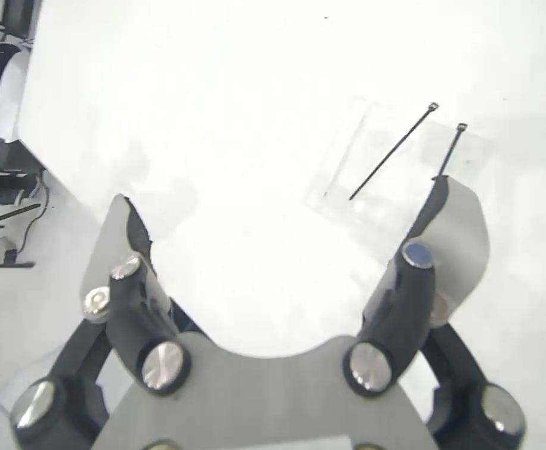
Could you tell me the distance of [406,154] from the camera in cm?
20.5

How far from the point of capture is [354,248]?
238 millimetres

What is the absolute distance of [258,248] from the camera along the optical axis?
0.29 meters

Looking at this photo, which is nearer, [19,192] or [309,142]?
[309,142]

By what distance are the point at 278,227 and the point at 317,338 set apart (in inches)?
4.24

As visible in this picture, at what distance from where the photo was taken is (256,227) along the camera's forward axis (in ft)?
0.93

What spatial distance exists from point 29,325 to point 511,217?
10.527ft

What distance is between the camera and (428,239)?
77mm

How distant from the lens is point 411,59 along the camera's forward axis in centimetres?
19.0

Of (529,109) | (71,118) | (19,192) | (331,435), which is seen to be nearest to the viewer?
(331,435)

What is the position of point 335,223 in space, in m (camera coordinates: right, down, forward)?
(0.058, -0.003, 0.242)

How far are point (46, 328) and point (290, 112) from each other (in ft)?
9.25

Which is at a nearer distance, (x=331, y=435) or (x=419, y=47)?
(x=331, y=435)

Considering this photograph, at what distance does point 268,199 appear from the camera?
272 mm

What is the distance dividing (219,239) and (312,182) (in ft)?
0.42

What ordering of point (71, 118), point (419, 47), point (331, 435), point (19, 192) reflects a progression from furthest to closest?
point (19, 192) → point (71, 118) → point (419, 47) → point (331, 435)

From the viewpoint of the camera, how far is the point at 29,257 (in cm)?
226.1

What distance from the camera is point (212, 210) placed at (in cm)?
30.9

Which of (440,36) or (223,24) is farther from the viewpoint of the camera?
(223,24)

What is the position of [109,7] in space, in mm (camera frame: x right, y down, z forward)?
(-240, -321, 349)

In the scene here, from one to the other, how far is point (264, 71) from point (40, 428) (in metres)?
0.28

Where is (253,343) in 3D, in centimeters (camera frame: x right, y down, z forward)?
(-1.8, 12.1, 30.4)
